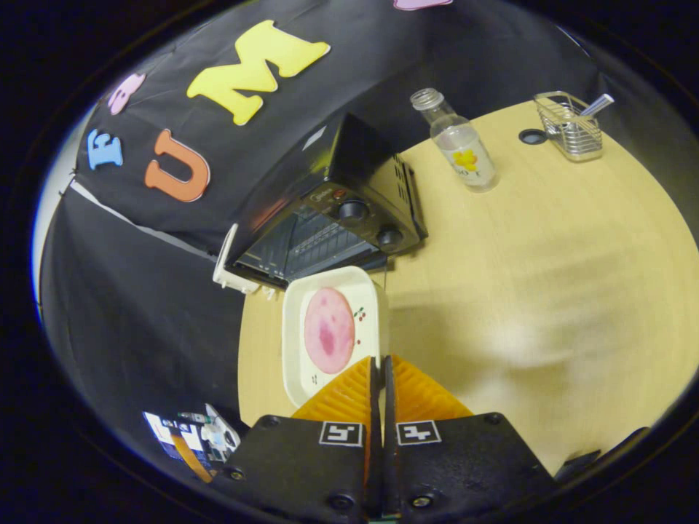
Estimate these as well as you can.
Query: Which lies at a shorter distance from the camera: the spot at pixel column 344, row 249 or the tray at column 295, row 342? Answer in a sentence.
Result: Comparing how far the spot at pixel column 344, row 249 and the tray at column 295, row 342 are from the camera, the nearer is the tray at column 295, row 342.
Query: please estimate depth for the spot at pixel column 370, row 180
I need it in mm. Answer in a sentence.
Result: The estimated depth of the spot at pixel column 370, row 180 from the camera is 282 millimeters.
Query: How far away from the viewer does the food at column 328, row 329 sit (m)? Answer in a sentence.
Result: The camera sees the food at column 328, row 329 at a depth of 0.204 meters.
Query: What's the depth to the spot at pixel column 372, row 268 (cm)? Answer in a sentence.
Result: The camera is separated from the spot at pixel column 372, row 268 by 39.3 centimeters.
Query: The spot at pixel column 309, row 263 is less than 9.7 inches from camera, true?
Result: no
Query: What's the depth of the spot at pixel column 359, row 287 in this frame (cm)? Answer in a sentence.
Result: Along the camera's viewing axis, the spot at pixel column 359, row 287 is 19.0 centimeters out.
